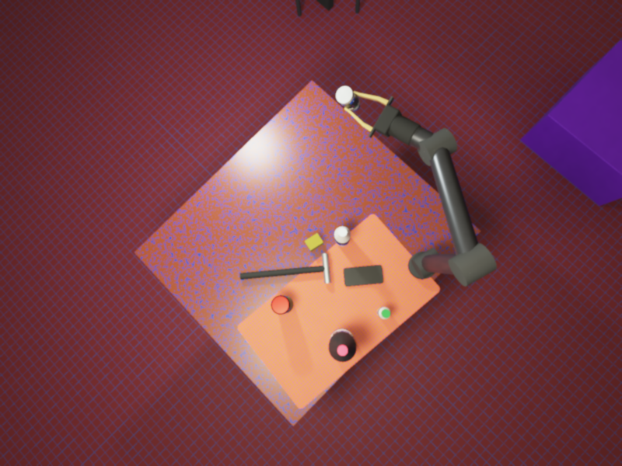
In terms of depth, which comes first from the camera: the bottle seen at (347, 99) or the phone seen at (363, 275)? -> Should be the bottle.
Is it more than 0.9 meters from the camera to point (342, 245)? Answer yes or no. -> yes
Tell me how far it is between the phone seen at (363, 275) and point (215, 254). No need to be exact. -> Somewhere around 0.6 meters.
